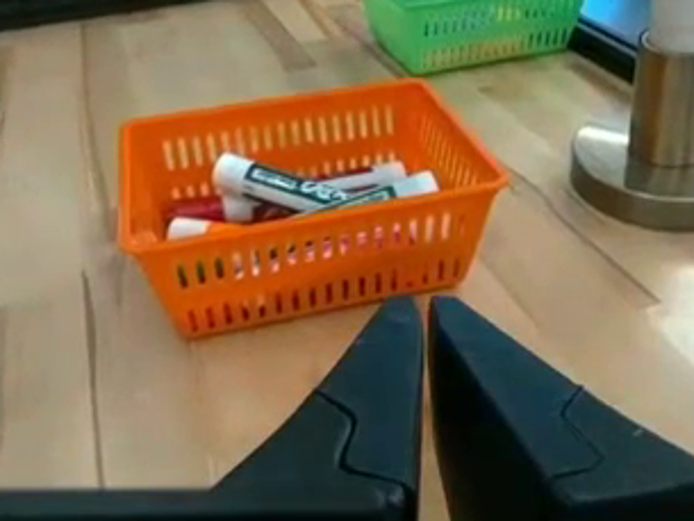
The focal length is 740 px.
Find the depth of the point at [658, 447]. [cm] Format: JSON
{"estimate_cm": 6.5}
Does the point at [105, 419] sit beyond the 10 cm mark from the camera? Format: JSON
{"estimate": true}
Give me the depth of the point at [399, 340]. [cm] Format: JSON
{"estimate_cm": 8.9}
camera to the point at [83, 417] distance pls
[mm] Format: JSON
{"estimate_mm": 286}
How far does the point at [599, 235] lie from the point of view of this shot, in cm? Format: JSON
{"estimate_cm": 35.8}
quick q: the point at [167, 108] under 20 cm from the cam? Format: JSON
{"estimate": false}
